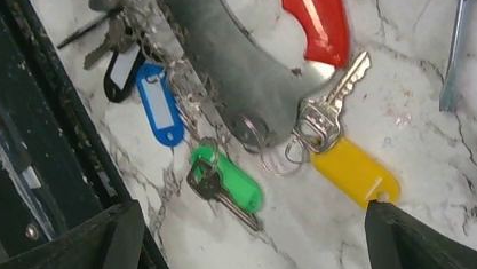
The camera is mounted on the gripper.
If the wrist camera were aimed at the green tag at column 246, row 192, which way should it pan to aim at the yellow tag at column 346, row 164, left or right?
right
Swinging the camera right or left: which one points it more away from the yellow tag at column 346, row 164?
left
